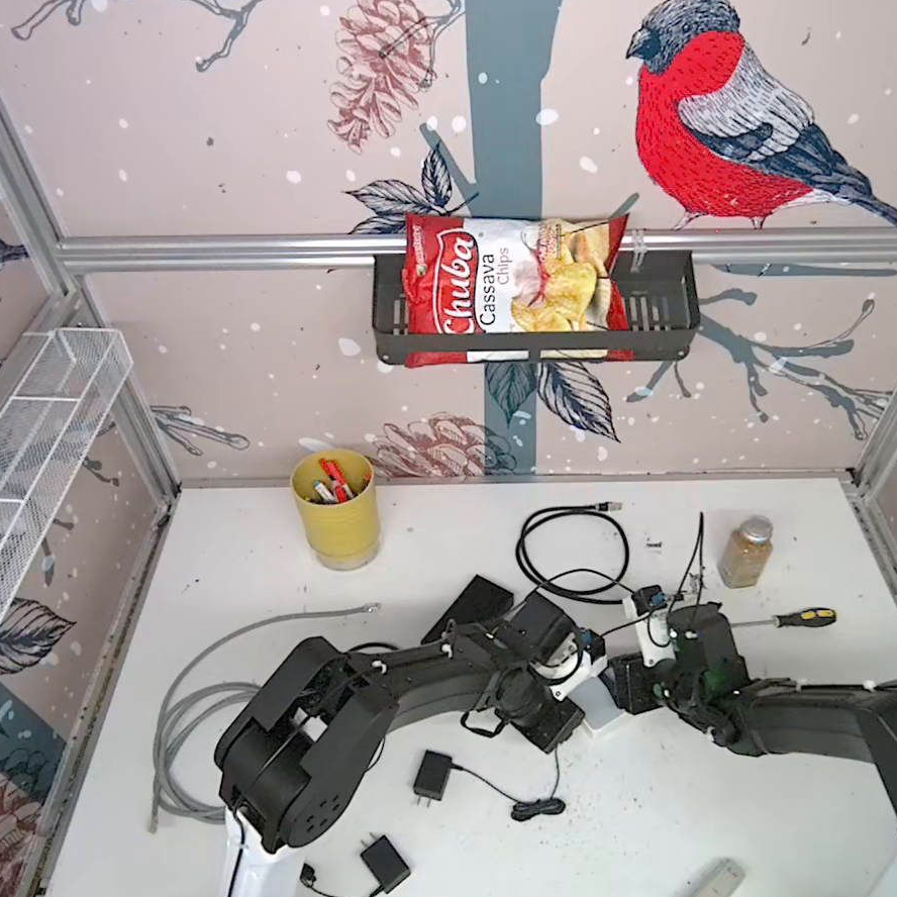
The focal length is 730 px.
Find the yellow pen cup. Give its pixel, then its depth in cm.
(338, 492), 106.4 cm
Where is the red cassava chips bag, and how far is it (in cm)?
(463, 276), 89.1 cm
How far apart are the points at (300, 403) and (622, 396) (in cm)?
51.4
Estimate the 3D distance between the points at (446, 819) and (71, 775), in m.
0.507
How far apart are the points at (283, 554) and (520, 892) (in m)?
0.606
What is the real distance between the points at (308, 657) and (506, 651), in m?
0.241
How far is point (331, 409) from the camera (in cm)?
117.7
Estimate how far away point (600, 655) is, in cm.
88.8
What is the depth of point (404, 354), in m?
0.934
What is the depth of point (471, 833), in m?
0.861
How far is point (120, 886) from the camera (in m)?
0.838
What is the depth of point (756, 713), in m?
0.679
